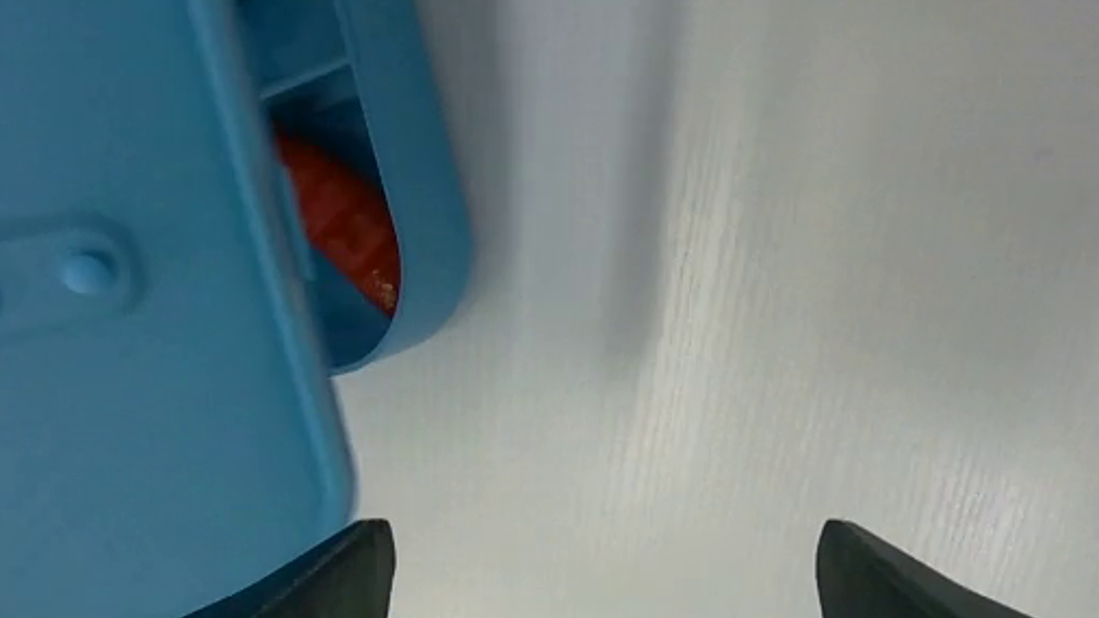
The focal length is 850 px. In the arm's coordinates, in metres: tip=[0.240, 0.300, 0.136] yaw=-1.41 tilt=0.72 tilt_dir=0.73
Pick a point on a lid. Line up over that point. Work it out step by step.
Lid: pixel (131, 445)
Where the gripper would land: (784, 389)
Gap right in the image ≈ -0.102 m
Gap up in the image ≈ 0.009 m (measured parallel to the ground, though from here the point appears below the landing spot)
Image right, in the arm's axes = (cos(yaw), sin(yaw)) = (cos(-1.41), sin(-1.41)) = (0.160, -0.987)
Image up, in the arm's axes = (-sin(yaw), cos(yaw)) = (0.987, 0.160)
Move = gap right · image right + gap up · image up = -0.102 · (0.160, -0.987) + 0.009 · (0.987, 0.160) = (-0.007, 0.102) m
Goal = tip + move = (0.240, 0.300) + (-0.007, 0.102) = (0.233, 0.402) m
Distance to move = √((-0.007)² + 0.102²) = 0.102 m
Lined up before moving (within 0.02 m)? 0.102 ≥ 0.02, so no
